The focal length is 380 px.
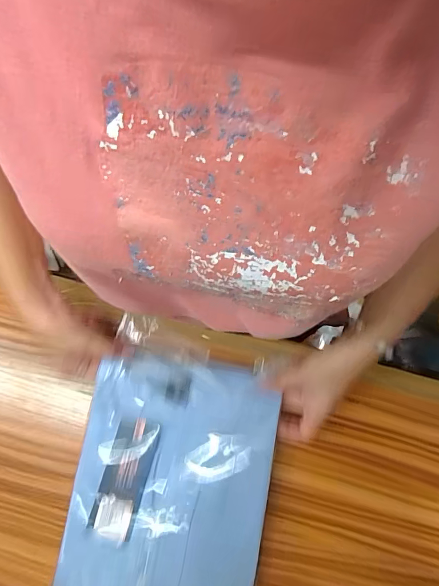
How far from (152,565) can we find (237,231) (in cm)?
36.2

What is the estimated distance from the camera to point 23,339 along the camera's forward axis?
47.0 cm

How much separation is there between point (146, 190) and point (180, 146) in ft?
0.097

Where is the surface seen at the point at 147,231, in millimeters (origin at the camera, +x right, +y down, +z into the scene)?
(-40, -34, 215)

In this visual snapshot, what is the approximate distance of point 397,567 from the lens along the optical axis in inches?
16.07

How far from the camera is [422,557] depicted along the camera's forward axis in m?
0.407

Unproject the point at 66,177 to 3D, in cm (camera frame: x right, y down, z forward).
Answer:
(-7.8, -5.9, 19.7)

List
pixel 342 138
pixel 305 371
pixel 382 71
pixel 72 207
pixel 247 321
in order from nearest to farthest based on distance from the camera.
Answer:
pixel 382 71 < pixel 342 138 < pixel 72 207 < pixel 247 321 < pixel 305 371

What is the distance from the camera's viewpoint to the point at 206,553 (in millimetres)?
379

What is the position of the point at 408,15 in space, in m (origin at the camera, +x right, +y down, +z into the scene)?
(0.060, -0.087, 0.125)

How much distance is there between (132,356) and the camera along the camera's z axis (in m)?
0.414

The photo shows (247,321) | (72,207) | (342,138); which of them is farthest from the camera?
(247,321)

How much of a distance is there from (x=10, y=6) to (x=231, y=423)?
1.206 ft

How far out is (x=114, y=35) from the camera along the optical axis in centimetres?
15.6

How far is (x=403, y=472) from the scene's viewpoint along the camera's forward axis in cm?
44.7

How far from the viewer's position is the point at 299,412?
0.408 meters

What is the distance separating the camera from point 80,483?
1.297 feet

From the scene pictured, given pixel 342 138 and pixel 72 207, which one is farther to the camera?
pixel 72 207

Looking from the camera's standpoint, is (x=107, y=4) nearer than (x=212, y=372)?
Yes

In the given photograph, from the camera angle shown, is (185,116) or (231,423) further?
(231,423)

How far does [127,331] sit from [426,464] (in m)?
0.387

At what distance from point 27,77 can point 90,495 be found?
0.381m

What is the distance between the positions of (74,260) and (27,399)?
0.282m
